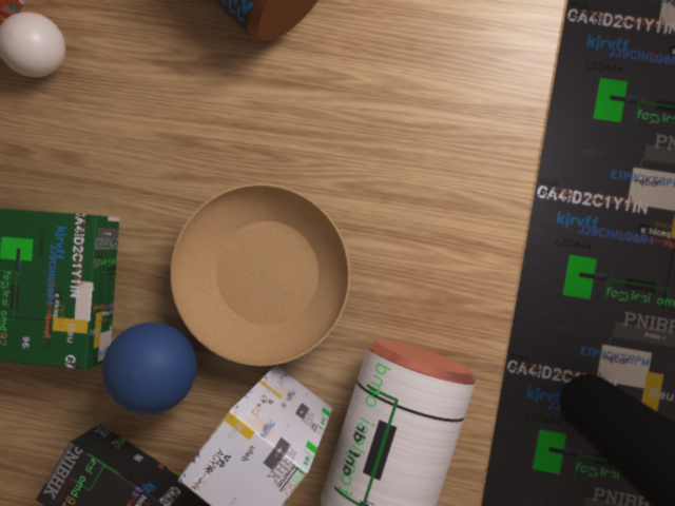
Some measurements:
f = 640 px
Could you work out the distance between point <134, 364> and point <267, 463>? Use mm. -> 116
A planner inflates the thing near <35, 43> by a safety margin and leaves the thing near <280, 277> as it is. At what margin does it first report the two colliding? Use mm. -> 136
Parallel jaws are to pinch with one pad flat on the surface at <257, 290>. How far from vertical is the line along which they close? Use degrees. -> 0
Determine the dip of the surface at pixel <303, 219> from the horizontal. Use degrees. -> 38
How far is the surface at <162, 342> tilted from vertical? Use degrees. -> 33
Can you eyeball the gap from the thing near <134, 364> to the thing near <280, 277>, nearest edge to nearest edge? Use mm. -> 7
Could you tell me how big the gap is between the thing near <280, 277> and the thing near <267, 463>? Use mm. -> 5
